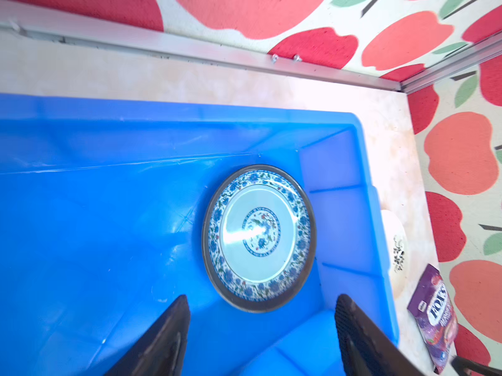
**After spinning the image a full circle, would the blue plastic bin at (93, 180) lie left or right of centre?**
left

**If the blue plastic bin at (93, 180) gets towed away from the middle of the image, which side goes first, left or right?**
left

